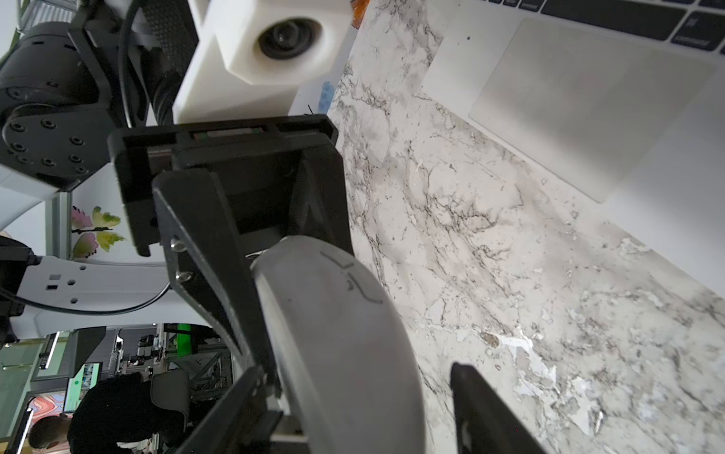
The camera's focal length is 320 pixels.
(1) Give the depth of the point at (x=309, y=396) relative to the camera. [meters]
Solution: It's 0.069 m away.
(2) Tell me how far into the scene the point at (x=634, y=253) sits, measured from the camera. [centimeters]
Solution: Close to 19.9 cm.
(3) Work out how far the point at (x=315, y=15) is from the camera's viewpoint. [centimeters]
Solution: Roughly 8.0 cm.
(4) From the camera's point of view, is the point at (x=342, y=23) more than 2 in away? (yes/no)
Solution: Yes.
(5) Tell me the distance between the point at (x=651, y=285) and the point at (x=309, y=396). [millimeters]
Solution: About 216 mm apart.
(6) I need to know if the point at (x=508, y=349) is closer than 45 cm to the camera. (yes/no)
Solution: Yes.
